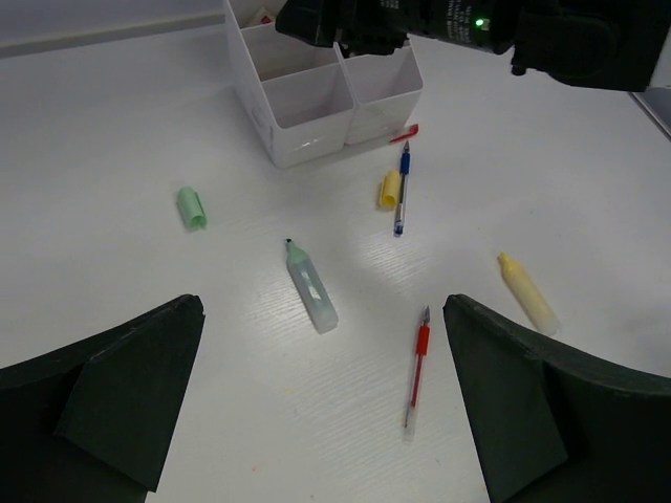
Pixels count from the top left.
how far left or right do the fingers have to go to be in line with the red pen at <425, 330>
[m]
right by 0.095m
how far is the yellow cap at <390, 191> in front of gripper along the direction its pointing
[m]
about 0.274m
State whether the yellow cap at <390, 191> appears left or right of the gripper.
right
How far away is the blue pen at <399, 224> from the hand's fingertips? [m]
about 0.334m
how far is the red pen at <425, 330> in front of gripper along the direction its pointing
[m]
about 0.124m
